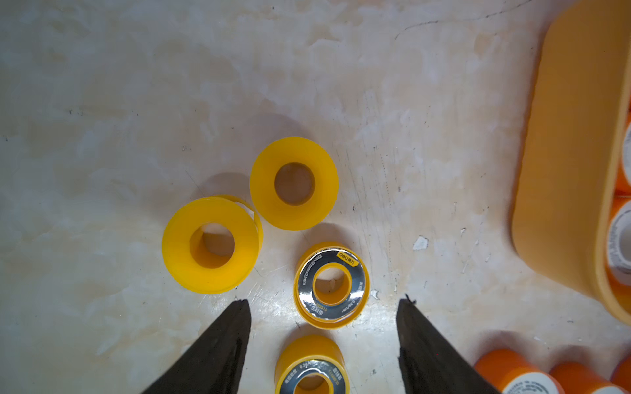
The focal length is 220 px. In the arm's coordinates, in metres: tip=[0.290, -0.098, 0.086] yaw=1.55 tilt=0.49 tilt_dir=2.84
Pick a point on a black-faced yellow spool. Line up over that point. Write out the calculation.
Black-faced yellow spool: pixel (312, 360)
Spot straight below the gripper: (305, 267)
Gap right in the image ~ 0.004 m
Gap up in the image ~ -0.062 m
Image right, in the arm's axes = (cos(yaw), sin(yaw)) = (cos(1.55), sin(1.55)) = (0.021, 1.000)
Image up, in the arm's axes = (-sin(yaw), cos(yaw)) = (-1.000, 0.021)
Move = gap right * image right + gap up * image up = 0.004 * (0.021, 1.000) + (-0.062) * (-1.000, 0.021) = (0.062, 0.003) m
Goal = tip + move = (0.290, -0.098) + (0.062, 0.003) = (0.352, -0.095) m
Distance to move = sqrt(0.062**2 + 0.003**2) = 0.062 m
Lined up to begin with (within 0.02 m)? 0.062 >= 0.02, so no
